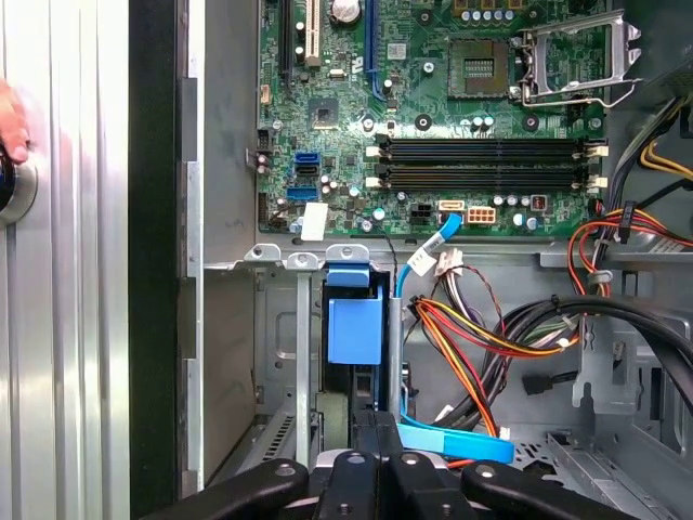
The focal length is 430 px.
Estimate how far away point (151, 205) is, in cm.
15.9
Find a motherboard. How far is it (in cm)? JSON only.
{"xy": [395, 121], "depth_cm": 30.5}
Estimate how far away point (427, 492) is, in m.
0.089
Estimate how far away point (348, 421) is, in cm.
17.6
